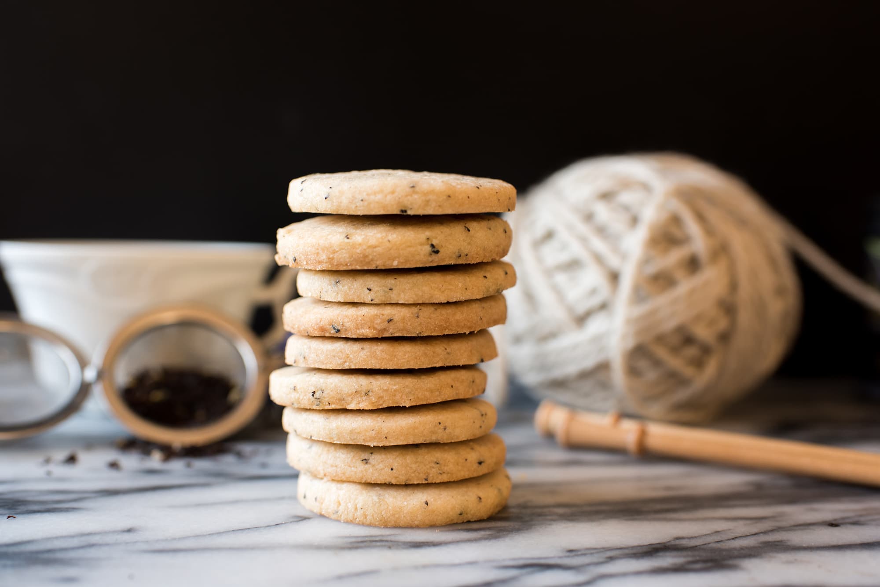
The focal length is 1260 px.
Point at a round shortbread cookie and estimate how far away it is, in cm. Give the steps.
Position in the image: (391, 241)
Opposite edges: (277, 246), (509, 237)
Span in pixels = sqrt((509 - 277)**2 + (246 - 237)**2) = 232 px
True span ~ 5.2 cm
Distance from the camera = focal length * true span / span in pixels = 1260 * 5.2 / 232 = 28.2 cm
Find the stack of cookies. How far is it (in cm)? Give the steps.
Position in the image: (393, 346)
Opposite edges: (393, 526), (396, 172)
Span in pixels = sqrt((396 - 393)**2 + (526 - 172)**2) = 354 px
True span ~ 8.1 cm
Distance from the camera = focal length * true span / span in pixels = 1260 * 8.1 / 354 = 28.8 cm
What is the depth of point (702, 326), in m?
0.37
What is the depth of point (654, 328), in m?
0.37
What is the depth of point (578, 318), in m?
0.38
